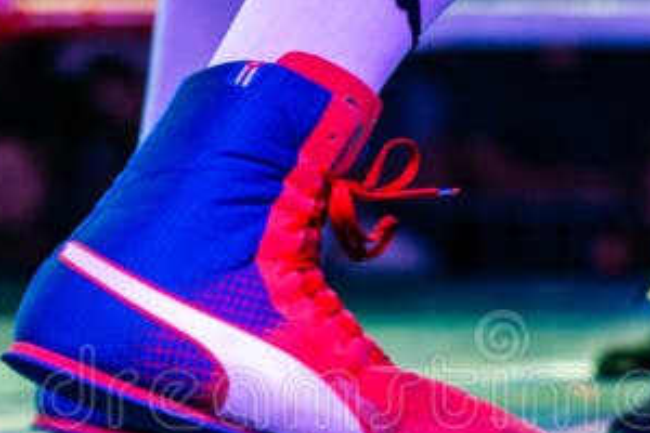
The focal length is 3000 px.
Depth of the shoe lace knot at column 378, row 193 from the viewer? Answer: Roughly 5.2 feet
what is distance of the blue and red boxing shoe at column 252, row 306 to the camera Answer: Roughly 5.0 feet
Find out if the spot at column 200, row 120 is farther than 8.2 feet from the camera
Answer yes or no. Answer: No
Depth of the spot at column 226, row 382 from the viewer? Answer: Roughly 4.9 feet
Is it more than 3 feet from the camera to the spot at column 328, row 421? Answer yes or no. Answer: Yes
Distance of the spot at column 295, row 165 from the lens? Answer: Roughly 5.1 feet
